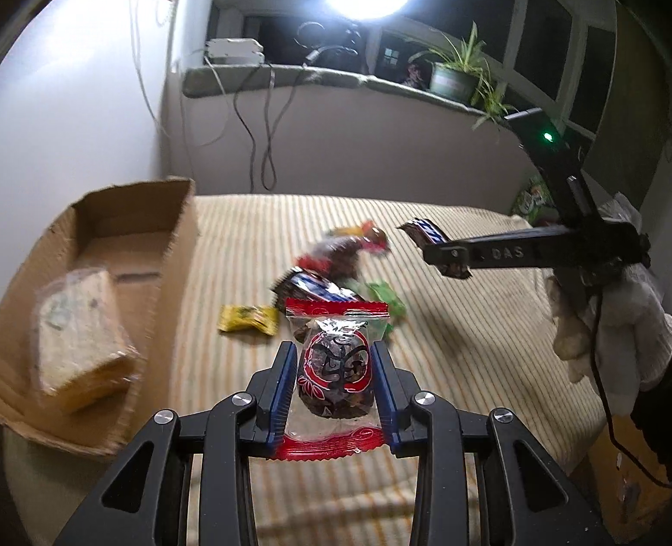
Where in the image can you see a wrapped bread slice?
[80, 339]

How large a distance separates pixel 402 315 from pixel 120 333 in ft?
0.737

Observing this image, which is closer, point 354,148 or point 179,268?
point 179,268

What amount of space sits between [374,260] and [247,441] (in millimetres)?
241

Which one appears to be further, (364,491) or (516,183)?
(516,183)

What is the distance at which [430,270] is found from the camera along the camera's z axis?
29.1 centimetres

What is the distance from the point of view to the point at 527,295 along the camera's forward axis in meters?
0.289

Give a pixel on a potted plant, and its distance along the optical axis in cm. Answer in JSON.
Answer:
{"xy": [455, 80], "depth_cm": 56.5}

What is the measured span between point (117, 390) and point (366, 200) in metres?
0.379

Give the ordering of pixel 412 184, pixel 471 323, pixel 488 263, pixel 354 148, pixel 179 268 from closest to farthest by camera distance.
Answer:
pixel 488 263
pixel 179 268
pixel 471 323
pixel 354 148
pixel 412 184

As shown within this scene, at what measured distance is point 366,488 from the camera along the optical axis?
119 mm

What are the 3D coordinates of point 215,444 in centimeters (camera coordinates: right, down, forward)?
(-3.2, 4.5, 5.4)

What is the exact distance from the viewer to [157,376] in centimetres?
11.6

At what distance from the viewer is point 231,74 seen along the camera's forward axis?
1.450 feet

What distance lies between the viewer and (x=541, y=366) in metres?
0.205

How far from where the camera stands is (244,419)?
0.069 metres

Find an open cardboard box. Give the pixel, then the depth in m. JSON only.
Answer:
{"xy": [179, 252], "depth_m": 0.179}

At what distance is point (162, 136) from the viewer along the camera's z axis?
472 mm

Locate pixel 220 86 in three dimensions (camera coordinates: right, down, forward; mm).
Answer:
(-258, -423, 453)

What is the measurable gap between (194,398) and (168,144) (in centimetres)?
63.1
